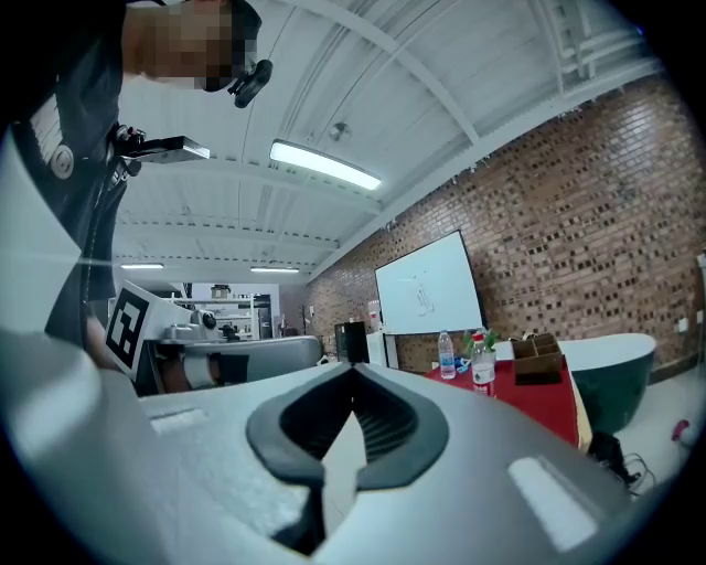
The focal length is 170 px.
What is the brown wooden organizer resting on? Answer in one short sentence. It is resting on the table with the red cover.
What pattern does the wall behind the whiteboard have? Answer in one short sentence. The wall has a brick pattern with lighter and darker brown bricks.
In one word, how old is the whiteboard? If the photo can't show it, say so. Unknown
Determine whether the bottle at column 484, row 365 is positioned farther from the camera than pixel column 398, row 150. no
Is pixel column 418, row 221 or is pixel column 461, row 190 the farther one from the camera? pixel column 418, row 221
How far off is pixel column 366, row 129 from whoever took this picture? Measure in centimeters. Round it. around 143 centimeters
